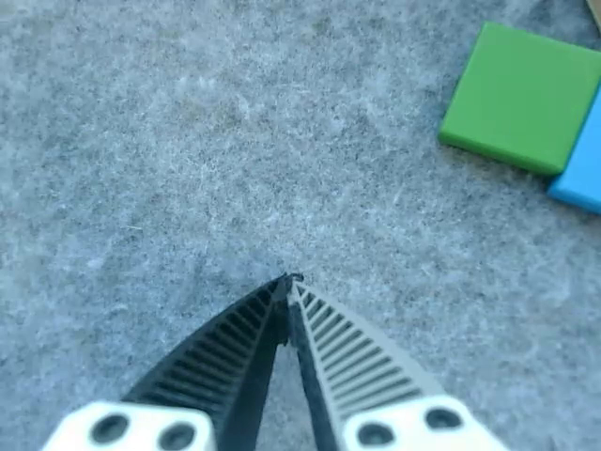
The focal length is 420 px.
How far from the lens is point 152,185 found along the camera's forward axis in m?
0.143

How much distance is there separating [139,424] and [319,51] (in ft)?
0.385

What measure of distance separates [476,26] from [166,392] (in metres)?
0.134

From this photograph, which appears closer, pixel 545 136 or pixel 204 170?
pixel 545 136

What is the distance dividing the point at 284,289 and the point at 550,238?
0.259ft

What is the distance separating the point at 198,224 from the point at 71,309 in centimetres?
5.2

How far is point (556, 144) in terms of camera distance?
117 mm

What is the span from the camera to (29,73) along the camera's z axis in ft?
0.501

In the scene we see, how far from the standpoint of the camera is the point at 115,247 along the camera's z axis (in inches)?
5.61

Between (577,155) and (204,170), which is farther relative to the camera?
(204,170)

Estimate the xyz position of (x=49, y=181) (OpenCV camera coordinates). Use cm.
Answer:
(-8.7, -1.6, 14.8)

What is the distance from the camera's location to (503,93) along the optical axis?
120 millimetres

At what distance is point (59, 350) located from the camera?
142 mm

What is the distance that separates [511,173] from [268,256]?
0.255 feet

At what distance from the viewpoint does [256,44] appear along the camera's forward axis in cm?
14.2

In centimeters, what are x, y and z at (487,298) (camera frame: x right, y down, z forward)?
(5.5, 2.1, 12.5)

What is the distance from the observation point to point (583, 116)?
0.116 metres

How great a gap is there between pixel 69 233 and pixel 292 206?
7.7cm

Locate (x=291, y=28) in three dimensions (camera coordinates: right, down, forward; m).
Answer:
(-0.003, -0.065, 0.140)

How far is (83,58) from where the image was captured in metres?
0.150
